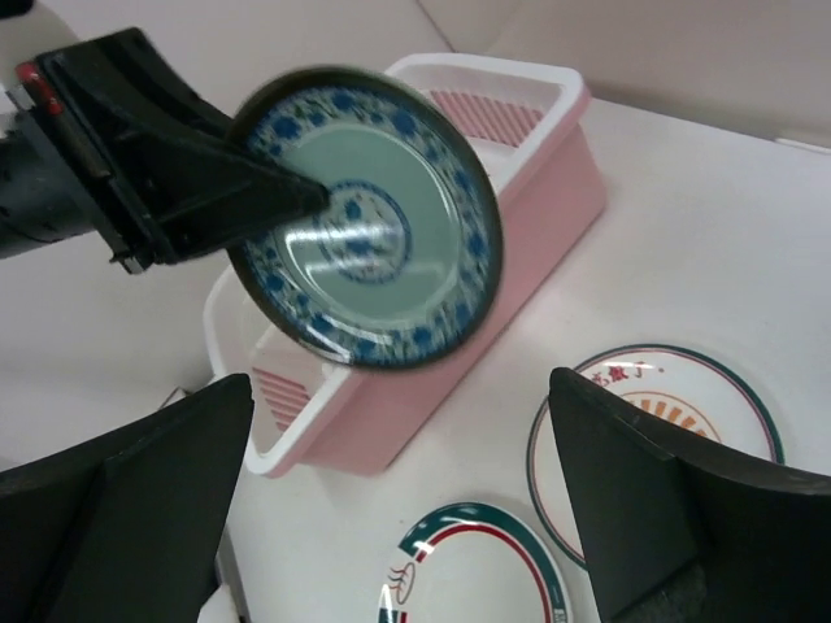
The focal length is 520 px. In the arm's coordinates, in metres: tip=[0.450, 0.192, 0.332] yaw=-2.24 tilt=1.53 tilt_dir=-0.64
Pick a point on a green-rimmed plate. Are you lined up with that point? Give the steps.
Green-rimmed plate: pixel (382, 282)
Spot straight below the gripper: (662, 563)
Error right in the image ~ -0.050 m
Error up in the image ~ 0.099 m
Image right, in the arm's axes = (cos(yaw), sin(yaw)) = (cos(-2.24), sin(-2.24)) = (-0.620, -0.784)
Image up, in the arm's axes = (-sin(yaw), cos(yaw)) = (0.784, -0.620)
Move = error right * image right + error up * image up = -0.050 * (-0.620, -0.784) + 0.099 * (0.784, -0.620) = (0.109, -0.022) m
Target = tip + move = (0.450, 0.192) + (0.109, -0.022) = (0.559, 0.170) m
Length of the move = sqrt(0.109**2 + (-0.022)**2) = 0.111 m
Lined up (within 0.02 m)? 0.111 >= 0.02, so no
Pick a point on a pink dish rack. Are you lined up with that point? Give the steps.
Pink dish rack: pixel (325, 414)
Spot straight below the gripper: (662, 563)
Error right in the image ~ -0.202 m
Error up in the image ~ 0.115 m
Image right, in the arm's axes = (cos(yaw), sin(yaw)) = (cos(-2.24), sin(-2.24)) = (-0.620, -0.784)
Image up, in the arm's axes = (-sin(yaw), cos(yaw)) = (0.784, -0.620)
Move = error right * image right + error up * image up = -0.202 * (-0.620, -0.784) + 0.115 * (0.784, -0.620) = (0.215, 0.087) m
Target = tip + move = (0.450, 0.192) + (0.215, 0.087) = (0.665, 0.279) m
Length of the move = sqrt(0.215**2 + 0.087**2) = 0.232 m
Lined up (within 0.02 m)? 0.232 >= 0.02, so no
